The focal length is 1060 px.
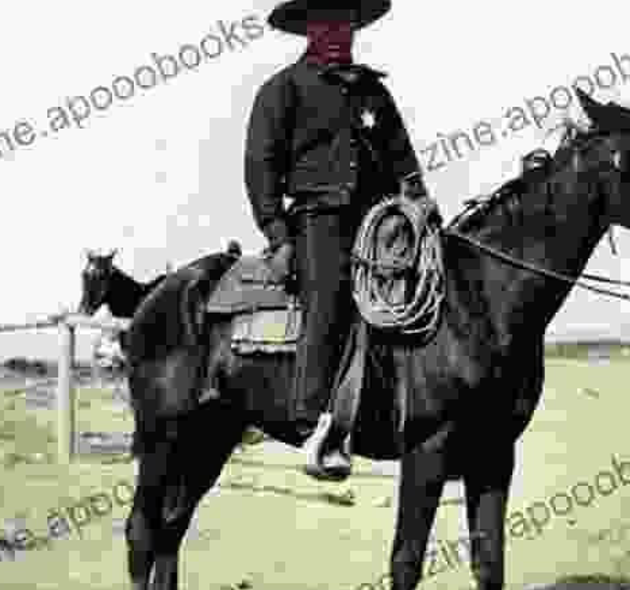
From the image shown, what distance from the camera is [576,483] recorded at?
1273 cm

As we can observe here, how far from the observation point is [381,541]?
10.5m

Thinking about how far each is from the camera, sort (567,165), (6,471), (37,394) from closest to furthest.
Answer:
(567,165) → (6,471) → (37,394)

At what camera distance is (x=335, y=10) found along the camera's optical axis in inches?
252

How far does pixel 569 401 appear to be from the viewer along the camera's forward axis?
1882 cm

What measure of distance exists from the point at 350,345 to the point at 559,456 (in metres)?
9.13

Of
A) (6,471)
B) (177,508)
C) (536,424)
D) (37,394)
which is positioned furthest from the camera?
(37,394)

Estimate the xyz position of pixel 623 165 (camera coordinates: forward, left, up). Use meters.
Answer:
(5.60, -1.64, 0.68)

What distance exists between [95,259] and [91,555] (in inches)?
139

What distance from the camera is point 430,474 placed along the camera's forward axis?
18.4 ft

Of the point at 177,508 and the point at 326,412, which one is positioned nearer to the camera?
the point at 326,412

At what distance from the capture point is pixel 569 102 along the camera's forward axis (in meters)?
5.94

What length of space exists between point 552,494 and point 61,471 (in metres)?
5.92

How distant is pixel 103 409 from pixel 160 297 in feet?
45.3

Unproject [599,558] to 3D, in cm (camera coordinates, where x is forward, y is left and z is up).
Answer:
(957, -260, -240)

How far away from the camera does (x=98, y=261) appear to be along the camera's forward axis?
7.66 metres

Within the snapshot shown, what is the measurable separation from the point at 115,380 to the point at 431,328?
32.4 ft

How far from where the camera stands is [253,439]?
14.2 m

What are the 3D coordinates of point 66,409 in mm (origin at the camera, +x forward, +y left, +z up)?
(13219, 3096, -1426)

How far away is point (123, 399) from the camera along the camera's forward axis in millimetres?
18325

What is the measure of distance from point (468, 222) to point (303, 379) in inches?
51.8

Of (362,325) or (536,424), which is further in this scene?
(536,424)

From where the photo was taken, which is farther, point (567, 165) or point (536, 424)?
point (536, 424)
